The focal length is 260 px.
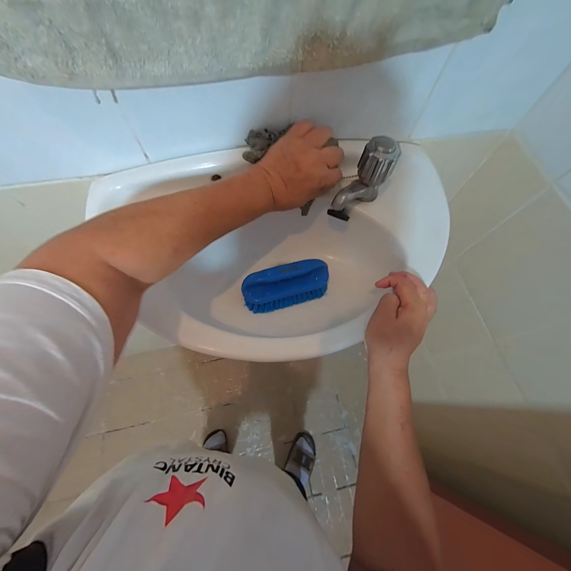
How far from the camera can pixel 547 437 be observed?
517mm

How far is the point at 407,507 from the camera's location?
26.3 centimetres

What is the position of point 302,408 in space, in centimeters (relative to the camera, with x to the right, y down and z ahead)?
(7.6, 56.0, 119.7)

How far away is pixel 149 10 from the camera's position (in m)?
0.207

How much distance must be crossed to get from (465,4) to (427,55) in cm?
8.1

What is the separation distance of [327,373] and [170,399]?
0.744 meters

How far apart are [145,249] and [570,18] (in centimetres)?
56.2

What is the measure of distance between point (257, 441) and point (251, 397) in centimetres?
18.2

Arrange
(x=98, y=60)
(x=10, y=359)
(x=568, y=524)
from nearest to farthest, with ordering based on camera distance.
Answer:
1. (x=10, y=359)
2. (x=98, y=60)
3. (x=568, y=524)

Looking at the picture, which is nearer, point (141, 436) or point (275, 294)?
point (275, 294)

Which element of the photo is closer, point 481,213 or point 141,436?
point 481,213

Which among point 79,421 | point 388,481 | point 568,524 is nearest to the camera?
point 79,421

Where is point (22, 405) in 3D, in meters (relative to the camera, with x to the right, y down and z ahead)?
(-0.140, 0.064, 0.139)

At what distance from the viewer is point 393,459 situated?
28.3 centimetres

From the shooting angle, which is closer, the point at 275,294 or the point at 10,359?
the point at 10,359

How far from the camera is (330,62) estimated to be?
0.262 meters

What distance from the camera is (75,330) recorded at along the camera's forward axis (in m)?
0.180

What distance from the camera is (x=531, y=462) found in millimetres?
547

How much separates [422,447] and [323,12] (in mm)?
1042

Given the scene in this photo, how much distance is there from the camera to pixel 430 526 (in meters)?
0.257

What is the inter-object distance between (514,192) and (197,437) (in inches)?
52.79

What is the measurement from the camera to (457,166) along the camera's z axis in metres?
0.573

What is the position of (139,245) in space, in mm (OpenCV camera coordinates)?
(-131, -36, 237)
